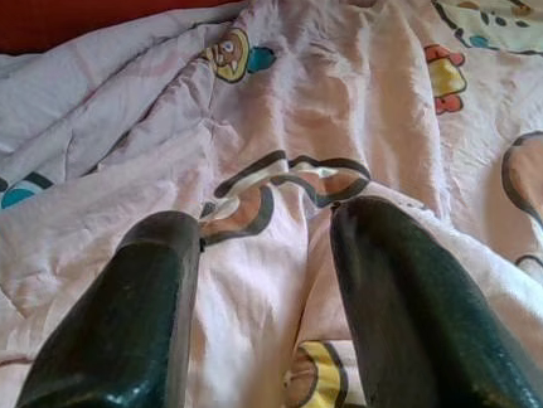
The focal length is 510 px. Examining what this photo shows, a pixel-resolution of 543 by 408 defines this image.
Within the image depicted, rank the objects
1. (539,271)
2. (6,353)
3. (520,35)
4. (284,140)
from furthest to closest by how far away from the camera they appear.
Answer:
1. (520,35)
2. (284,140)
3. (539,271)
4. (6,353)

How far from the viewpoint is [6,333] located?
1.051ft

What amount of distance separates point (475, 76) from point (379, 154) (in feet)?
0.743

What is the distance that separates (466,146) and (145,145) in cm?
32.8

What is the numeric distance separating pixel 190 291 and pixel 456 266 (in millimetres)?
42

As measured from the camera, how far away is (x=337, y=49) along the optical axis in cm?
60.7

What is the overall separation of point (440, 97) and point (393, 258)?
1.810 ft

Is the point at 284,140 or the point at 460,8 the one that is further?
the point at 460,8

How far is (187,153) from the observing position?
45.6 centimetres

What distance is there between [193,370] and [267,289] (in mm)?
71

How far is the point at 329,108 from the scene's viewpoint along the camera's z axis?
523 mm

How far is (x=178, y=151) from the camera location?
45.3cm

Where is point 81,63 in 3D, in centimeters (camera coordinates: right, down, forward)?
(-17.5, -12.8, 45.6)

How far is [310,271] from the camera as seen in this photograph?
33.2 cm

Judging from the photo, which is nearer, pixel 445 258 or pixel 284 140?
pixel 445 258

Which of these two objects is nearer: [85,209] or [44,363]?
[44,363]

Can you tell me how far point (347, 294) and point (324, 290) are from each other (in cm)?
21.3

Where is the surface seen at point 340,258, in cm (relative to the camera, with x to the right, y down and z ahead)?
(1.4, 1.1, 10.1)

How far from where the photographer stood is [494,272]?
0.342m

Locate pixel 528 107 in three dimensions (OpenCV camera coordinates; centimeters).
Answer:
(29.7, -11.2, 59.2)

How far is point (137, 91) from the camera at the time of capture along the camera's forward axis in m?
0.472

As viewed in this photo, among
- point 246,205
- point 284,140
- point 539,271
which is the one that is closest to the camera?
point 246,205

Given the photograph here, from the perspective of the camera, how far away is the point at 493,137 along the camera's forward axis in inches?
21.46
